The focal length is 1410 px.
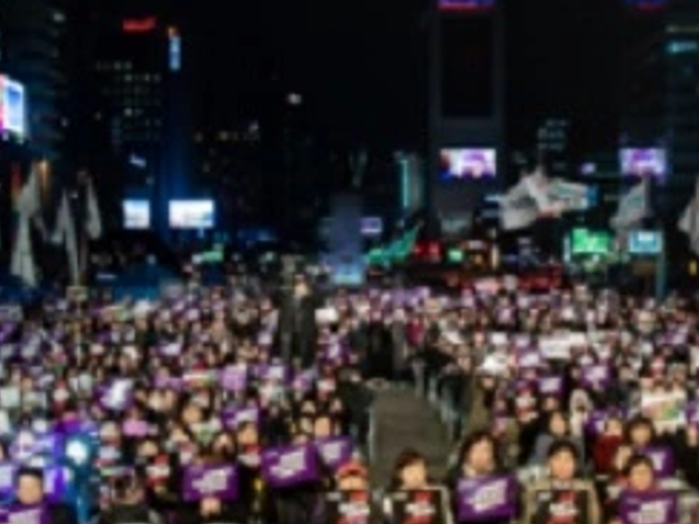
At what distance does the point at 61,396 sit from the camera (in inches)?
785

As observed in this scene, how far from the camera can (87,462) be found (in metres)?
16.0

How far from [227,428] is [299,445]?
92.9 inches

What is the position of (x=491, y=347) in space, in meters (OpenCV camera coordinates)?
(2.97, 1.79, 29.30)

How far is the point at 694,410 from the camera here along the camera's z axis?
60.8ft

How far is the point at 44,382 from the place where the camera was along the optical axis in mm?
23606

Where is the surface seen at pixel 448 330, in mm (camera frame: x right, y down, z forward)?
(2466, 1697, 34876)

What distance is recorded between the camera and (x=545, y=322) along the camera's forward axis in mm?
35765

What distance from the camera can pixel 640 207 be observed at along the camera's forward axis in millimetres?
42068

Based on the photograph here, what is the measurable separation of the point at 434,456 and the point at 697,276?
162 feet

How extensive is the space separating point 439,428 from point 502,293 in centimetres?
2527

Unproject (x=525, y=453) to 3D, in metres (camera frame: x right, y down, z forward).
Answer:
(2.37, 2.57, 18.89)

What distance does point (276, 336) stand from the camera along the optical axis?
3668 cm

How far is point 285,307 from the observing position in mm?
34977

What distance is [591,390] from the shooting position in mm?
22398
